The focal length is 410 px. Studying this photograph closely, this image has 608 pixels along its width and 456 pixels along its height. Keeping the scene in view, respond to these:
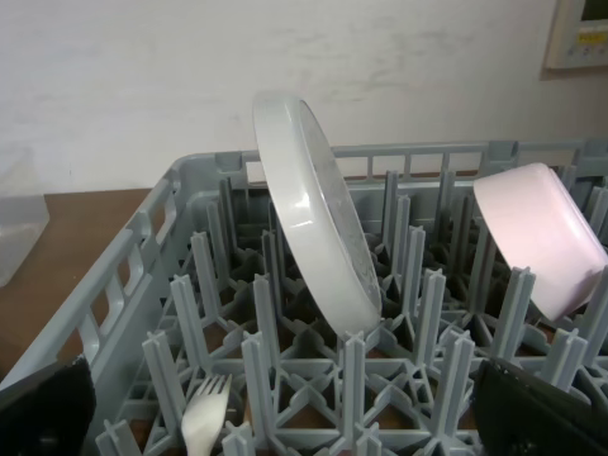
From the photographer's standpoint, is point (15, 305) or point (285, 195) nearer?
point (285, 195)

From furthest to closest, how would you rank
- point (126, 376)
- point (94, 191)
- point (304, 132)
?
point (94, 191)
point (126, 376)
point (304, 132)

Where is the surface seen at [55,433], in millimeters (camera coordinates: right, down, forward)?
(-49, 41, 78)

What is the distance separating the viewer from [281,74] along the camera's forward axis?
558 mm

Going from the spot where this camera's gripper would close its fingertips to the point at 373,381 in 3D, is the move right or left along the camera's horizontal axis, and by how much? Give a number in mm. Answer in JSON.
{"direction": "right", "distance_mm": 51}

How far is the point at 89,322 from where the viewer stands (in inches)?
9.66

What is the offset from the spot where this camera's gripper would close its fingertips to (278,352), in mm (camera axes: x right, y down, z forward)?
(-14, 54, 197)

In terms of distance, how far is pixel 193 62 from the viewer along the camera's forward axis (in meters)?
0.545

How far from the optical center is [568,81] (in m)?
0.581

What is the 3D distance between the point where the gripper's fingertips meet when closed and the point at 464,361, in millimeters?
148

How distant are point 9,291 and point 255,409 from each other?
0.330 meters

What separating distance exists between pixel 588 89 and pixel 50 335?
69.6 cm

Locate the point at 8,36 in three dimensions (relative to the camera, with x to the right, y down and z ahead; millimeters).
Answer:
(-391, -254, 519)

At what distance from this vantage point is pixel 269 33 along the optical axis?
0.532 metres

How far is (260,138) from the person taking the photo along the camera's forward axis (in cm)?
22.5

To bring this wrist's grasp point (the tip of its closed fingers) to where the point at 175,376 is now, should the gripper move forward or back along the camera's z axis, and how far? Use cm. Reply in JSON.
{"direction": "forward", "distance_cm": 14.1}

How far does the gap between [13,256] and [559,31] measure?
0.718 m

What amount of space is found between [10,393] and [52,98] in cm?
61.5

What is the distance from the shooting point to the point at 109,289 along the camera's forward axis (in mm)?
276

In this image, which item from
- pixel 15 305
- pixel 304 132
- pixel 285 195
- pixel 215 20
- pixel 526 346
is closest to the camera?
pixel 285 195

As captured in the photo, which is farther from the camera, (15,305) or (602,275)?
(15,305)

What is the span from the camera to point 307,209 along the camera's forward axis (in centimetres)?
21.1

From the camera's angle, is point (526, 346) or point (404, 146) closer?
point (526, 346)

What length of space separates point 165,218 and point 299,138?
22.7 cm

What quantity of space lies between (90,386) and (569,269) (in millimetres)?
281

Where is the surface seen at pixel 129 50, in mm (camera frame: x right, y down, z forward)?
(-232, -237, 534)

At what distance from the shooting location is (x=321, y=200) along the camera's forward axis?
0.218 meters
